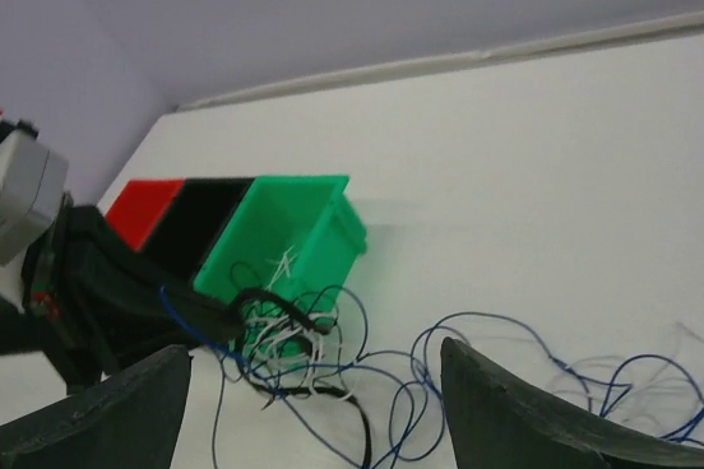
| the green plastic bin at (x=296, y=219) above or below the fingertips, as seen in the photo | Above |
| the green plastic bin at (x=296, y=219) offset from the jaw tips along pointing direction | 34 centimeters |
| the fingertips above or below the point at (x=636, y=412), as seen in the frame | Above |
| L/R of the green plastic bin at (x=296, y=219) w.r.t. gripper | Left |
